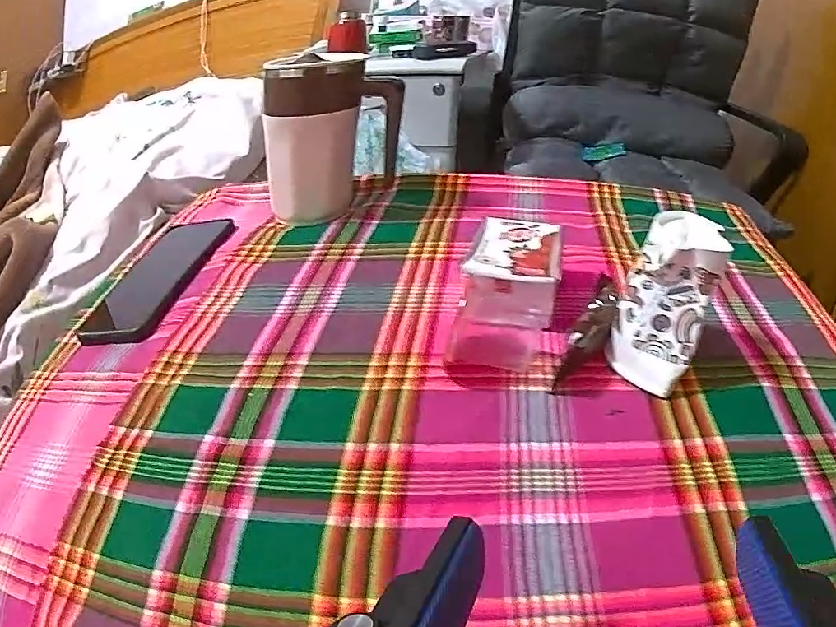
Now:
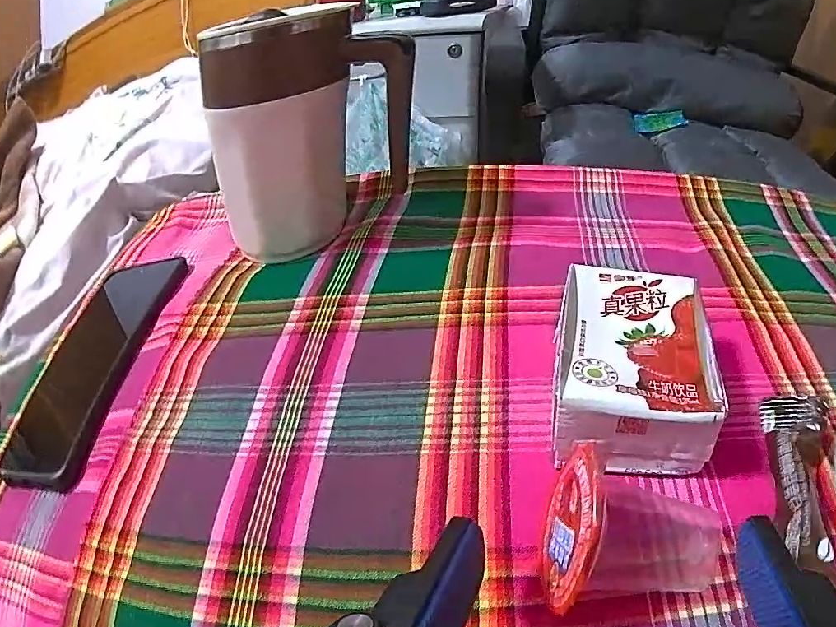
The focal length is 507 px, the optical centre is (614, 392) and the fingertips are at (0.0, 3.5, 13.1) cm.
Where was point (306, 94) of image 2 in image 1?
[332, 114]
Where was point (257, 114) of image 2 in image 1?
[300, 123]
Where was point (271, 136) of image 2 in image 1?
[308, 139]
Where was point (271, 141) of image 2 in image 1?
[308, 143]
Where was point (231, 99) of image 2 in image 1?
[284, 111]
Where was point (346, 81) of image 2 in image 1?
[358, 109]
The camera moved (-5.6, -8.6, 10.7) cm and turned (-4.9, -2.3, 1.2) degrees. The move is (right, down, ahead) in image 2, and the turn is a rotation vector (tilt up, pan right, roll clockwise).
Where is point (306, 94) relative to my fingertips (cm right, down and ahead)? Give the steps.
Same point in image 1: (332, 114)
Lens distortion: too large to triangulate
Estimated depth ≈ 17.7 cm
Right of the camera ≈ -14.7 cm
Down from the camera ≈ -14.3 cm
Offset = (right, down, depth) - fingertips = (-14.7, -14.3, 17.7) - (0.0, 3.5, 13.1) = (-14.7, -17.8, 4.6) cm
Between the fingers? no
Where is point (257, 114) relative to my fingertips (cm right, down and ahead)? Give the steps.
Same point in image 1: (300, 123)
Lens distortion: too large to triangulate
Estimated depth ≈ 16.6 cm
Right of the camera ≈ -16.7 cm
Down from the camera ≈ -13.0 cm
Offset = (right, down, depth) - fingertips = (-16.7, -13.0, 16.6) - (0.0, 3.5, 13.1) = (-16.7, -16.5, 3.5) cm
Between the fingers? no
